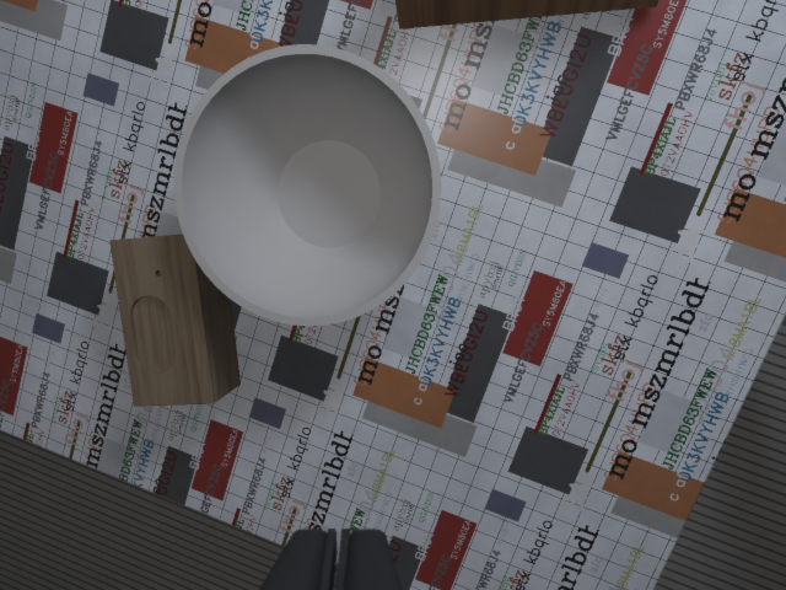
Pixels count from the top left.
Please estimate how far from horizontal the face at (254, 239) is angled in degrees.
48
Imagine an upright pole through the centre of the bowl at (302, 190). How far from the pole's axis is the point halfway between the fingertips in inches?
4
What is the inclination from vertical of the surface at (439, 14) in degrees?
33
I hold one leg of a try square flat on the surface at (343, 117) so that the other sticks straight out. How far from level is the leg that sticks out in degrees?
45
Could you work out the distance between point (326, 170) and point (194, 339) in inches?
6
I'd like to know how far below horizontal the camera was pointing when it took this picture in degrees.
79
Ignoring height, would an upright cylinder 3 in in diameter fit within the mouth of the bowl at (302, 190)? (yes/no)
Yes
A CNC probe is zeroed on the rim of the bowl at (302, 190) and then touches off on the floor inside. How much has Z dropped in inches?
2
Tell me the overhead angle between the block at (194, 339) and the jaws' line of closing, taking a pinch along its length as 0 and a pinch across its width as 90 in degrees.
86
